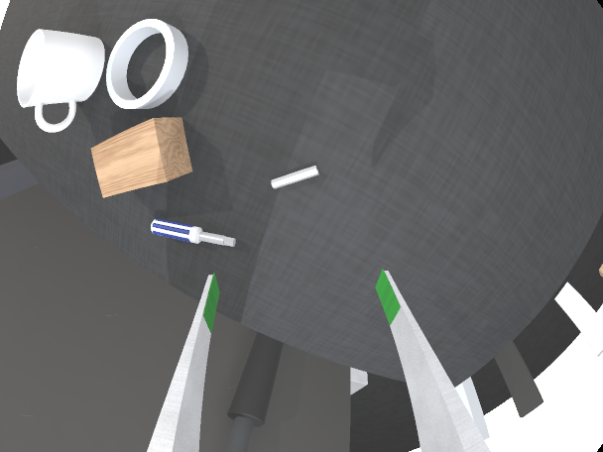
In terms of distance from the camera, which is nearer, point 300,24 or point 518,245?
point 300,24

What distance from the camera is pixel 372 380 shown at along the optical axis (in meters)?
1.72

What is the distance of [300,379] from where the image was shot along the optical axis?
0.60 meters

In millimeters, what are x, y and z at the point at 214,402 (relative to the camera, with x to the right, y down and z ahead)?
(-201, 425, 432)

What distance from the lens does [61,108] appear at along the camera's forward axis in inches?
7.30

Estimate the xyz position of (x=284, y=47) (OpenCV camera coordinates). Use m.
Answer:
(-0.012, -0.148, 0.157)

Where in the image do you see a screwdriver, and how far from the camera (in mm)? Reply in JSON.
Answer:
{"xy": [187, 233], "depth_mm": 217}

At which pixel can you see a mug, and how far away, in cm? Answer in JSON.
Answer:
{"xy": [71, 82], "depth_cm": 13.5}

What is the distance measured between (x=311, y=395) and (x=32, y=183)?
5.161ft

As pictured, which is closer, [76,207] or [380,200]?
[380,200]

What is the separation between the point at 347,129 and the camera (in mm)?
181

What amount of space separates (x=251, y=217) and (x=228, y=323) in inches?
22.23

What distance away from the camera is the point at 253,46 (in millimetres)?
158

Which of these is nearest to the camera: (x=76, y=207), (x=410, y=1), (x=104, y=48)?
(x=410, y=1)

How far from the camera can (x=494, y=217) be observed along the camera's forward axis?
0.19 meters

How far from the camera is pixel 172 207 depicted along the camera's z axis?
227mm

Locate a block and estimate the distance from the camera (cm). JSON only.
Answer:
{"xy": [142, 156], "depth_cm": 16.3}

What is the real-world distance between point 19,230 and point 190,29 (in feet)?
3.01

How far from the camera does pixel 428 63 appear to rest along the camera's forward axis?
5.83 inches

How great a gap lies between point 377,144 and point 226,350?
0.64 m
